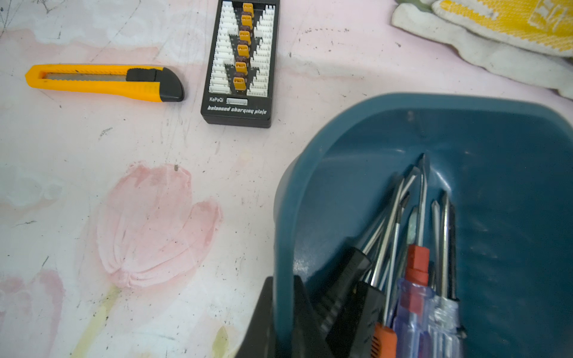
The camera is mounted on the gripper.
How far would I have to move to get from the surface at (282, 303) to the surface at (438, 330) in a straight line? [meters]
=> 0.146 m.
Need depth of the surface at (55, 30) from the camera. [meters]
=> 0.231 m.
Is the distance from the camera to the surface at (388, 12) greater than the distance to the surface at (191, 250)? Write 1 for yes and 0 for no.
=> 1
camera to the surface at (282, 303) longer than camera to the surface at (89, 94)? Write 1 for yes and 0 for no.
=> 0
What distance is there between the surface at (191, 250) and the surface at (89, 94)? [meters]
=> 0.194 m.
